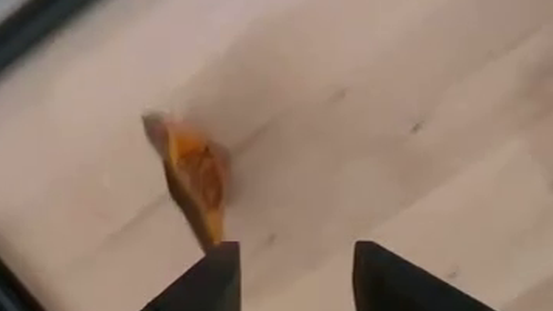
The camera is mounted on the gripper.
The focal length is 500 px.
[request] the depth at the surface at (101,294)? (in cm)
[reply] 31.1
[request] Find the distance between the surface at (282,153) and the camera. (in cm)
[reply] 30.4
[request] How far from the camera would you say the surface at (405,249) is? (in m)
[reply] 0.319
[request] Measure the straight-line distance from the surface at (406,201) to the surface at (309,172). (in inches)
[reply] 2.5
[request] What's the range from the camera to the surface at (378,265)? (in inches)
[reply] 3.6
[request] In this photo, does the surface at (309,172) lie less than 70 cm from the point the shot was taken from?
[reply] yes
